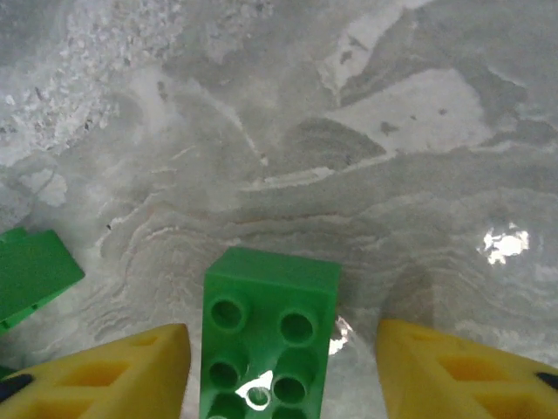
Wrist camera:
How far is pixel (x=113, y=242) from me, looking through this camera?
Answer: About 106 mm.
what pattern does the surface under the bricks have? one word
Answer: Marbled
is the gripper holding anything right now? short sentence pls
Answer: No, the jaws are open on either side of a green brick without clearly gripping it.
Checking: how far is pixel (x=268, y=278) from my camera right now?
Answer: About 80 mm.
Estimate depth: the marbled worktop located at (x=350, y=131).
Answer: About 86 mm.
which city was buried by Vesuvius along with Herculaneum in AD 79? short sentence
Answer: Pompeii was buried by the eruption of Vesuvius in AD 79.
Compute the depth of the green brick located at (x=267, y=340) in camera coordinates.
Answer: About 81 mm.
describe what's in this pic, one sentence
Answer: Green toy bricks sit on a shiny grey marbled surface, with a yellow gripper's two fingers reaching in at the bottom around one of them.
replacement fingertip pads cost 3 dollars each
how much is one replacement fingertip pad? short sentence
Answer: One replacement fingertip pad costs 3 dollars.
